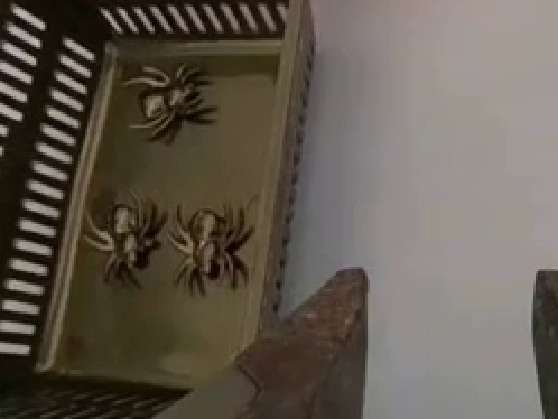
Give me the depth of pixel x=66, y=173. ~27.4 centimeters
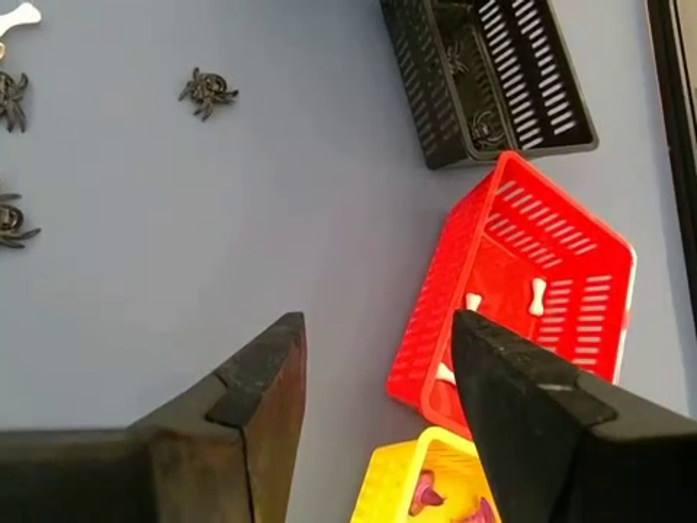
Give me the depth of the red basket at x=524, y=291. ~31.9 centimeters
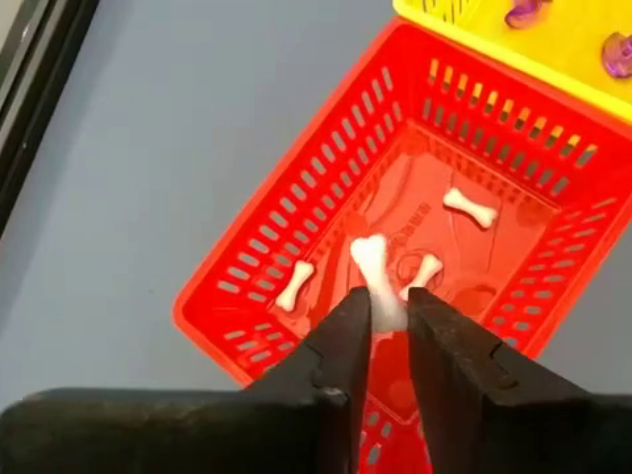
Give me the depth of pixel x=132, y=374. ~22.7 centimeters
